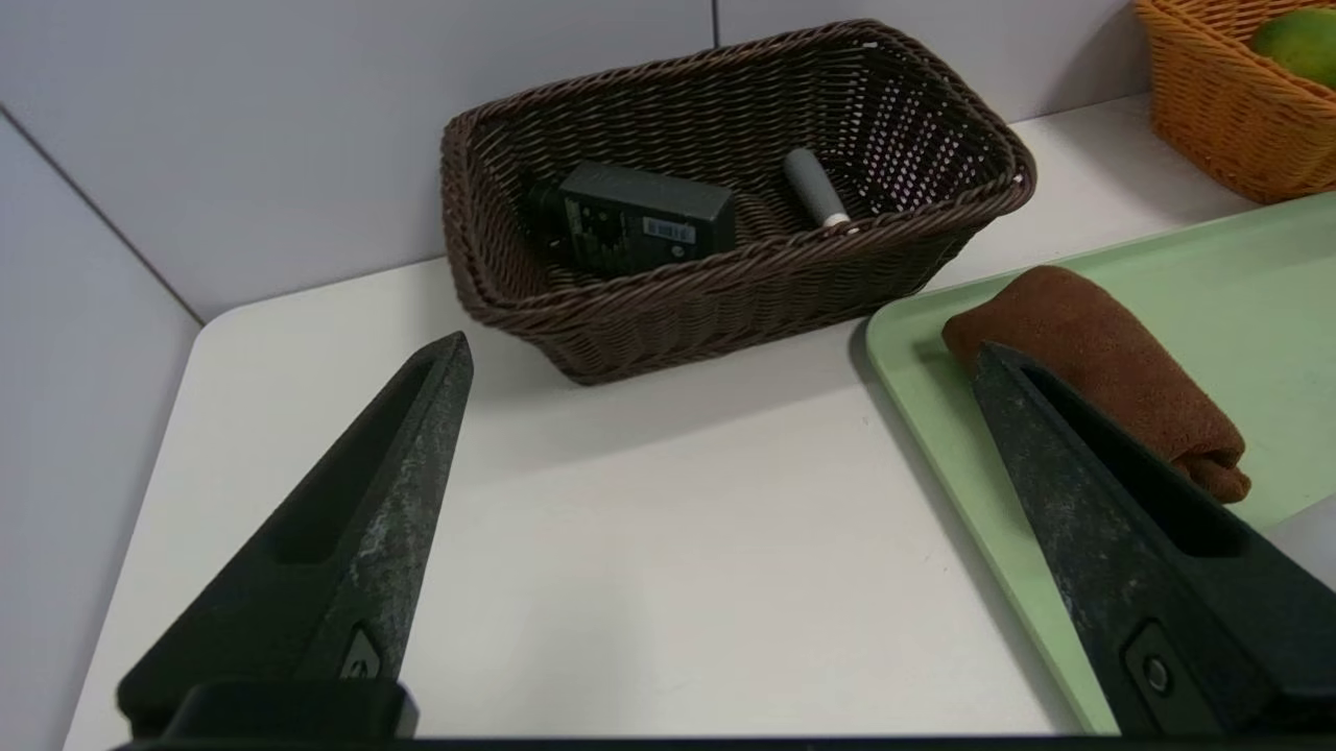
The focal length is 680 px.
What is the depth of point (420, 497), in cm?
9.4
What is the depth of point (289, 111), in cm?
40.0
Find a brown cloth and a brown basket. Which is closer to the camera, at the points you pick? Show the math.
Brown cloth: at (1050, 316), depth ≈ 31.6 cm
Brown basket: at (837, 90), depth ≈ 45.5 cm
Compare the depths: 31.6 < 45.5
Answer: brown cloth
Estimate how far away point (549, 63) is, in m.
0.41
